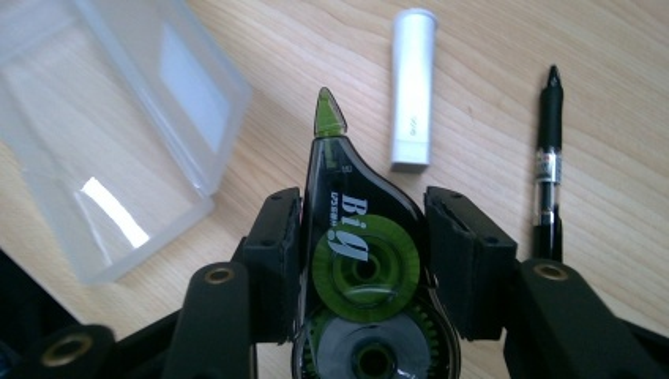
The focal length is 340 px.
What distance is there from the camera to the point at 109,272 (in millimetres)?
184

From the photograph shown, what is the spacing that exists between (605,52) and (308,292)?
0.781 ft

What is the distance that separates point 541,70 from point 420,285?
0.186 meters

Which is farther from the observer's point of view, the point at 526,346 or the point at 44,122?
the point at 44,122

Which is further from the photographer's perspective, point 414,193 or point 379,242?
point 414,193

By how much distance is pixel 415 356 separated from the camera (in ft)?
0.280

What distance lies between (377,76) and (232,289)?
17.6 centimetres

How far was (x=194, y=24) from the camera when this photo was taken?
0.223 metres

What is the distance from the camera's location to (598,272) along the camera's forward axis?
177mm

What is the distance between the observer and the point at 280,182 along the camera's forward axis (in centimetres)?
19.4

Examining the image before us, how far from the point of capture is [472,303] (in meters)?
0.072

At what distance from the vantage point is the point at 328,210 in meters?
0.091

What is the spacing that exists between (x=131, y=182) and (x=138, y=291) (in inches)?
2.42

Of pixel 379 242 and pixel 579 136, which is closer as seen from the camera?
pixel 379 242

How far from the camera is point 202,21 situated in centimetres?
22.4

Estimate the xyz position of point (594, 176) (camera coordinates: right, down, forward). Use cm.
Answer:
(14.5, -0.7, 19.0)

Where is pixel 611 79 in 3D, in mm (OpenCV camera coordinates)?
(167, -66, 204)

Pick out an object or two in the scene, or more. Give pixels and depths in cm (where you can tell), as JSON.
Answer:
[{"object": "smoky see-through tape roller", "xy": [358, 236]}, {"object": "plain white cap", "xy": [414, 86], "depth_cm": 18.4}, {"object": "black pen", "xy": [548, 157], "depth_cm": 18.4}]
